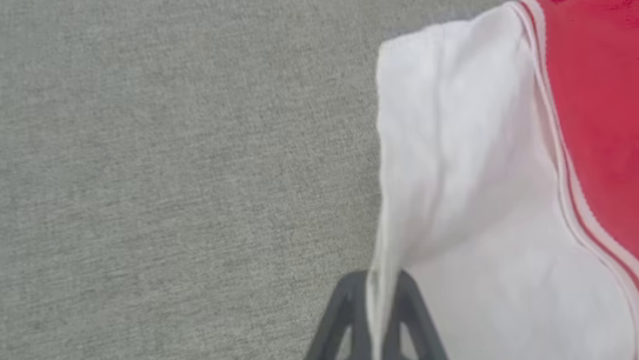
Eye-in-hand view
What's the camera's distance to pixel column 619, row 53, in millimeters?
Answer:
Depth: 235 mm.
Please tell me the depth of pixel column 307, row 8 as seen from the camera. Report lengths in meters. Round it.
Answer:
Roughly 0.28 m from the viewpoint.
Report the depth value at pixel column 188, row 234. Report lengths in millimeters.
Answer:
It's 215 mm away.
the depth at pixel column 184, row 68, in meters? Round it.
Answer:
Looks like 0.26 m.
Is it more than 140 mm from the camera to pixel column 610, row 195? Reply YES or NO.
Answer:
YES
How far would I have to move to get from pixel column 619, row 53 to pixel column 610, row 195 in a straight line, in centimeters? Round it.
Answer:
The distance is about 7 cm.
